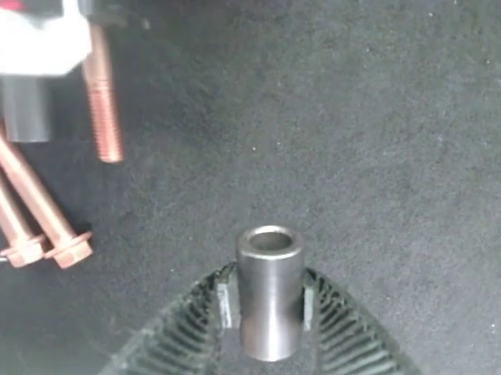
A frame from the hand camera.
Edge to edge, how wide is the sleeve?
0.018 meters
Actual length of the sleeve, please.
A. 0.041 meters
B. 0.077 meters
A. 0.041 meters
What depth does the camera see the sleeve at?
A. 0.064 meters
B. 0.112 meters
B. 0.112 meters
